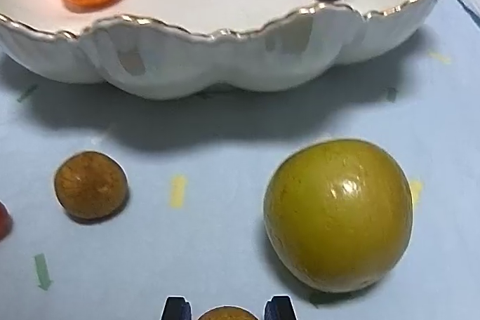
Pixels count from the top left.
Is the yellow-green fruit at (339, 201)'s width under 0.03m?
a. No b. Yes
a.
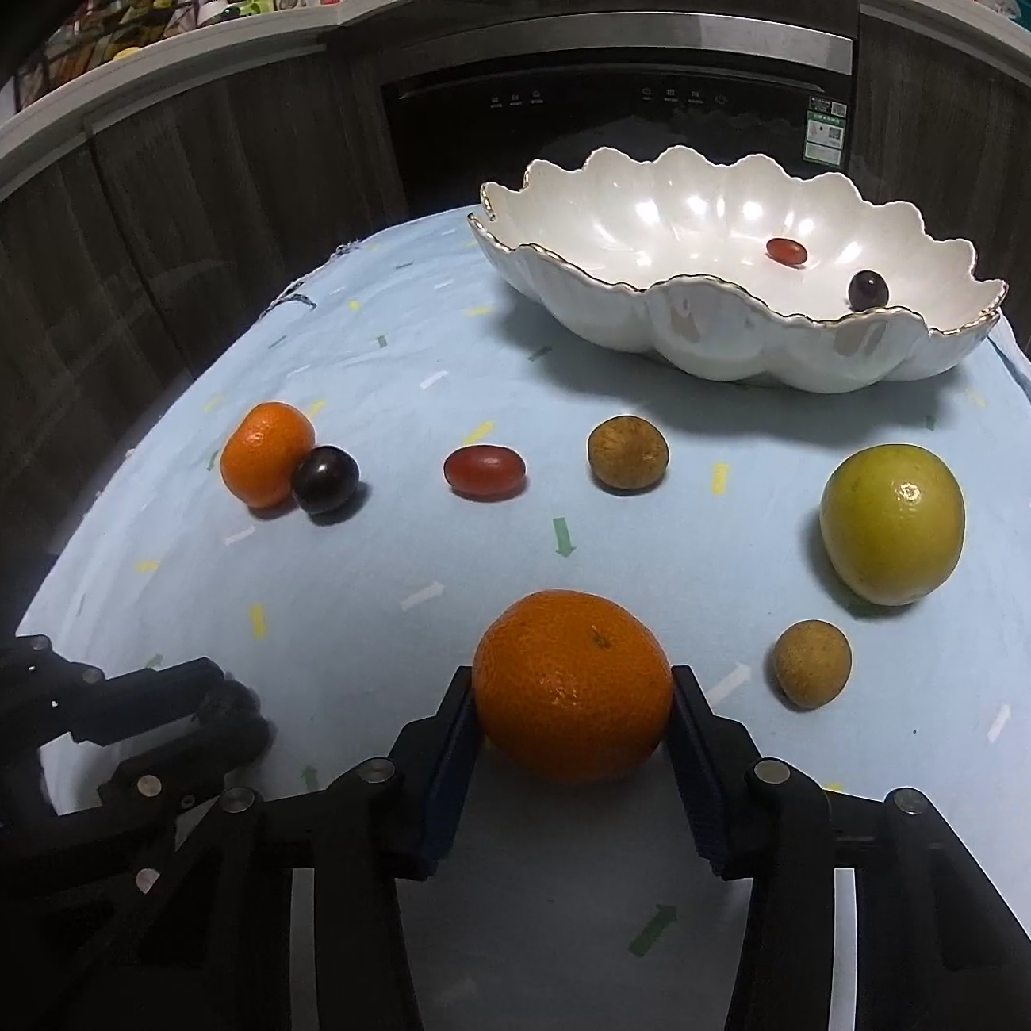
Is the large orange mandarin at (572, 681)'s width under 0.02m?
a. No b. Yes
a.
